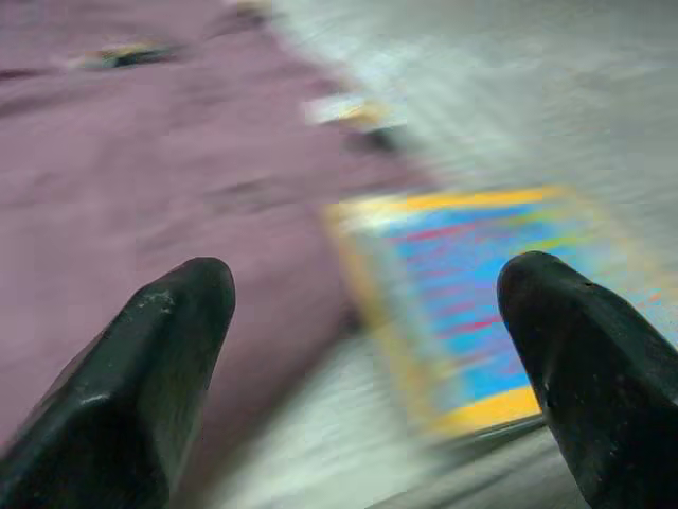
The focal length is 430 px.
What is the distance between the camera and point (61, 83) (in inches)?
16.59

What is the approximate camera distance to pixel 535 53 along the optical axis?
1.847ft

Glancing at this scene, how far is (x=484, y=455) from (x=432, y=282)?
0.096 m

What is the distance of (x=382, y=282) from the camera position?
24.7 centimetres

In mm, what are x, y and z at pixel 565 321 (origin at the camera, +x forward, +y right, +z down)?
(75, 39, 12)

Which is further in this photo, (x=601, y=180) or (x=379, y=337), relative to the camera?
(x=601, y=180)

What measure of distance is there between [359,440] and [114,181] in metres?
0.240

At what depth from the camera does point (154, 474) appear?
0.065m

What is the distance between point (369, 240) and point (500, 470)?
0.441 ft

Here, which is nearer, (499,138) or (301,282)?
(301,282)

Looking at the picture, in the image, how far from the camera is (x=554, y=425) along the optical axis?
7.9cm

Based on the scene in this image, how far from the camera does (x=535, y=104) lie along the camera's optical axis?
0.451 metres

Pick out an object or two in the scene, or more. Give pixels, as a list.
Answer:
- book [456,292]

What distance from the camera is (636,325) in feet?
0.218

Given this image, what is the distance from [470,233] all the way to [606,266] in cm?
8.7

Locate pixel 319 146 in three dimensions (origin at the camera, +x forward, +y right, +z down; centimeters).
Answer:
(33.2, -1.8, -8.2)

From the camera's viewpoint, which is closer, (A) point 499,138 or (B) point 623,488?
(B) point 623,488

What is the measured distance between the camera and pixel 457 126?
41.4 cm
